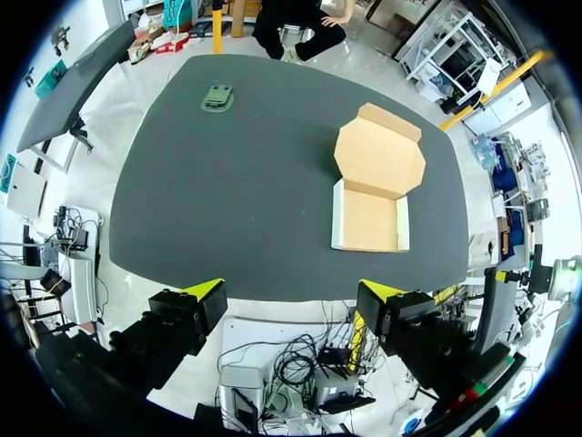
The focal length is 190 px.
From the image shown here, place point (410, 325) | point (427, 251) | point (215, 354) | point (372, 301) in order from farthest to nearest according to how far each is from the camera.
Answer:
point (215, 354)
point (427, 251)
point (372, 301)
point (410, 325)

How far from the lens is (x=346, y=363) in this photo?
94.5cm

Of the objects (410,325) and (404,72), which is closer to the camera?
(410,325)

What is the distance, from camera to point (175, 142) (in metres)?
0.365

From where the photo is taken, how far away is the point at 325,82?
510 millimetres

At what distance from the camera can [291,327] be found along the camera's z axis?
0.946 m

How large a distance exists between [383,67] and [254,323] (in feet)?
10.887

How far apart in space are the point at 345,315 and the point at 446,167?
102.0 cm

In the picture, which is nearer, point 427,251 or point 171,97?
point 171,97

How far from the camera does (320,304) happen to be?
104.9 centimetres

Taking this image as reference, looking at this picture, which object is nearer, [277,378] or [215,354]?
[277,378]

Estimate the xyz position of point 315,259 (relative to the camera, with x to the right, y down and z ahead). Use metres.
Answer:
(0.046, 0.093, 0.385)

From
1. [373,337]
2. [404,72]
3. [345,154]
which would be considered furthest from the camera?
[404,72]

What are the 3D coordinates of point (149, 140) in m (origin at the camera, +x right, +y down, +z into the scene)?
(-0.350, -0.179, 0.349)

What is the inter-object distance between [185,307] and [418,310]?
4.22 inches

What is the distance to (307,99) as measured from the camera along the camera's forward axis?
47.3 cm

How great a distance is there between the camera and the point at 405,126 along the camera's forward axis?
14.05 inches

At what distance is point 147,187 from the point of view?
33.1 cm

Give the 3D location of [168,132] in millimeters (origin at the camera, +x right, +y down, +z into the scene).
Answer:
(-300, -197, 365)

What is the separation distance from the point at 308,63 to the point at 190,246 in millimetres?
2097

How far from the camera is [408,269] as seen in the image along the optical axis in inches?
17.10

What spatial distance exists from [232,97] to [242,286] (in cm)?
45.5

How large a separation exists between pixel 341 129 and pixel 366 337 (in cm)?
138.3
